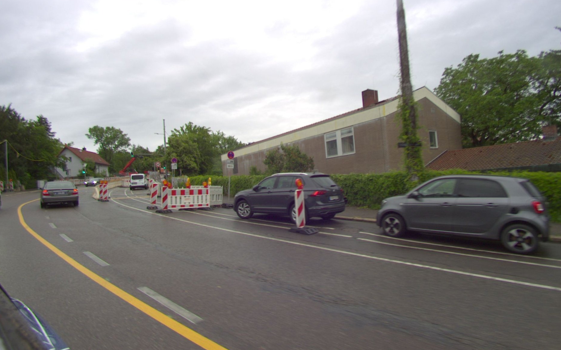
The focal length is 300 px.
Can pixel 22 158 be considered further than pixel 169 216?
Yes

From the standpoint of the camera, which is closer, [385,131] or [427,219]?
[427,219]

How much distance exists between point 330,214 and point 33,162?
55593 millimetres

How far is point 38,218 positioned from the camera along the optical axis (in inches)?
484

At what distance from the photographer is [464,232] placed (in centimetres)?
652

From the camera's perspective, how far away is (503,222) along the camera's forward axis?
6.04 m

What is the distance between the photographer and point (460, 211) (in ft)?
21.4

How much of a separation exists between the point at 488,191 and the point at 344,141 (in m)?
18.3

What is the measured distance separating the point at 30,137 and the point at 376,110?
4862cm

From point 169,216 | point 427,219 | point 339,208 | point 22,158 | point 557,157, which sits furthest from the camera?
point 22,158

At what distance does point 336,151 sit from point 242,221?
20.6m

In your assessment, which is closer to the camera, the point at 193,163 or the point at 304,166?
the point at 304,166

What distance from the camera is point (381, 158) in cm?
2132

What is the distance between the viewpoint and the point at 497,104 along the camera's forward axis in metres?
26.1

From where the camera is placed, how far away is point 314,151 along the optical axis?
88.3 feet

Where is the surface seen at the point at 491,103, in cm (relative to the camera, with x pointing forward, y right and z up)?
(2655, 1851, 609)

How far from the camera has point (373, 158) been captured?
21.8m

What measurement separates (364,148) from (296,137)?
7.99m

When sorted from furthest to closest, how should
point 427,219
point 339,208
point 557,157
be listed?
point 557,157
point 339,208
point 427,219

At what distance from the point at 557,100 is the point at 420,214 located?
30724 millimetres

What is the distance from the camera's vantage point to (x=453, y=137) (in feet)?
87.2

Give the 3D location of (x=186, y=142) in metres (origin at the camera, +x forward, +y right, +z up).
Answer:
(52.06, -16.41, 5.56)

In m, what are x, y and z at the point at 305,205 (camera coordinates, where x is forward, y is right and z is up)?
(8.53, 0.69, -0.84)
